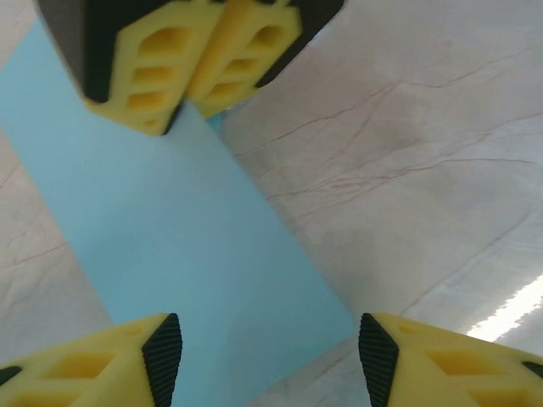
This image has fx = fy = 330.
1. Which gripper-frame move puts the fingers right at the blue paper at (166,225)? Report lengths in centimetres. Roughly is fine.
4 left; 1 up; 4 forward
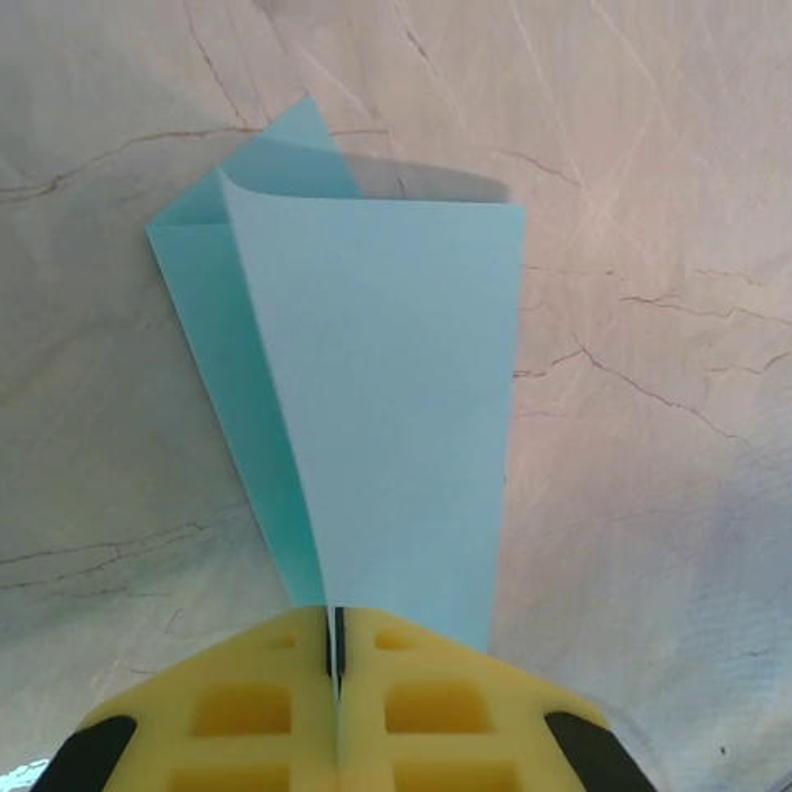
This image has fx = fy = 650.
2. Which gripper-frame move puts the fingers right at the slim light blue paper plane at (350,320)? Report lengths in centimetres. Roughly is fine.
0 right; 4 up; 3 forward
